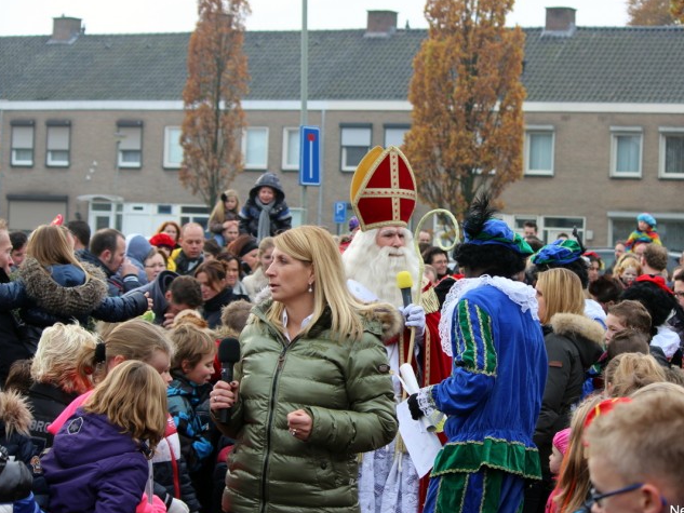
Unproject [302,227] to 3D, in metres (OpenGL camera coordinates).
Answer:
(-0.18, 0.13, -5.15)

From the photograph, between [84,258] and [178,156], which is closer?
[84,258]

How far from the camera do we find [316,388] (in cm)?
478

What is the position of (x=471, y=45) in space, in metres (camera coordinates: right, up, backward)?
(3.38, 5.49, -29.79)

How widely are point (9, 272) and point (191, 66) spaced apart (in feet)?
95.4

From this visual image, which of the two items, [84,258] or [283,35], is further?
[283,35]

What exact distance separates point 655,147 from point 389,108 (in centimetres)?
921

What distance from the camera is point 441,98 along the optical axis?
30.3 m

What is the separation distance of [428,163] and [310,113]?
11823mm

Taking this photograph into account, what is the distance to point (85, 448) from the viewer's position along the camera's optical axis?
4.80m

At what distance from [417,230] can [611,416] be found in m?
3.98

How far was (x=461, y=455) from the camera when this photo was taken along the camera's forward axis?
17.3 feet

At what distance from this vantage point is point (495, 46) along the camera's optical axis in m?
29.8

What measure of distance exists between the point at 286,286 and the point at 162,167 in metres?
38.9

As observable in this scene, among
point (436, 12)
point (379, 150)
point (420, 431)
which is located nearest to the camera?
point (420, 431)

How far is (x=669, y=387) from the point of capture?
12.3 feet

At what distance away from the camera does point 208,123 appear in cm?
3603

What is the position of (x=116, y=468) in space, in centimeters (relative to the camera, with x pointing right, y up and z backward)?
(-94, -88, -477)

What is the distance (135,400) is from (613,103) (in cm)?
3508

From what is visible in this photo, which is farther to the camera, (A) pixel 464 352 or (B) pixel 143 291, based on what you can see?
(B) pixel 143 291

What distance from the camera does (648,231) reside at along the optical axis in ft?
52.4

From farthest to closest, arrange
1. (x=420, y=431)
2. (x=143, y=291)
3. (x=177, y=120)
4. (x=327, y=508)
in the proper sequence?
(x=177, y=120)
(x=143, y=291)
(x=420, y=431)
(x=327, y=508)

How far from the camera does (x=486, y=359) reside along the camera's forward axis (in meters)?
5.21
